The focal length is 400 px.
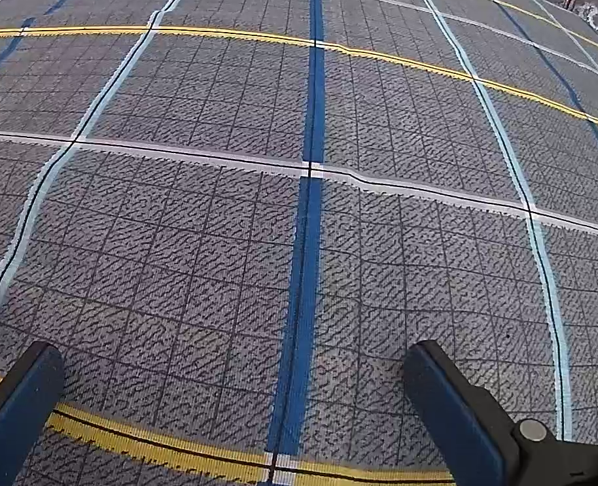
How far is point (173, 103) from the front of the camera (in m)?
0.17

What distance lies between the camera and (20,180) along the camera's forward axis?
0.454 ft

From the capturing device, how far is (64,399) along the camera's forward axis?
0.316ft

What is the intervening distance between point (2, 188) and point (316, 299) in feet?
0.45

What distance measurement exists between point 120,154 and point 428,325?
0.444 feet

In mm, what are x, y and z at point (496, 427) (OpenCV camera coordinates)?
(43, 38, 71)

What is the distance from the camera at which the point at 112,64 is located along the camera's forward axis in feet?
0.63

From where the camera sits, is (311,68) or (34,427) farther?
(311,68)

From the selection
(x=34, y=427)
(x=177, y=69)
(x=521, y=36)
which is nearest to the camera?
(x=34, y=427)

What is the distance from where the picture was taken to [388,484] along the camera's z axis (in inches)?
3.80

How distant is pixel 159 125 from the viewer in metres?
0.17

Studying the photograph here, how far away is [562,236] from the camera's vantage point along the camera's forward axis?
15.9cm

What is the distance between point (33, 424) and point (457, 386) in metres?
0.10

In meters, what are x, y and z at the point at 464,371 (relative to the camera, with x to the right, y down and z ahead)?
(0.055, 0.041, 0.118)

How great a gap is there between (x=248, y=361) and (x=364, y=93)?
0.485 feet

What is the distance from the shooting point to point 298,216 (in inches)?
5.70

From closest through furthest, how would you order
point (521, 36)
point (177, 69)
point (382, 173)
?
point (382, 173) < point (177, 69) < point (521, 36)

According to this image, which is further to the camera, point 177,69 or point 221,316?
point 177,69

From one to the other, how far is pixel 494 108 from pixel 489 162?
0.181 feet

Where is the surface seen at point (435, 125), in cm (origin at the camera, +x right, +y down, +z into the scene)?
(7.0, -5.7, 18.9)

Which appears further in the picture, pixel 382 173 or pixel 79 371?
pixel 382 173

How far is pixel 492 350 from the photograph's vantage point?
12.3 cm

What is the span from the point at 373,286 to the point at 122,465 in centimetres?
9.5
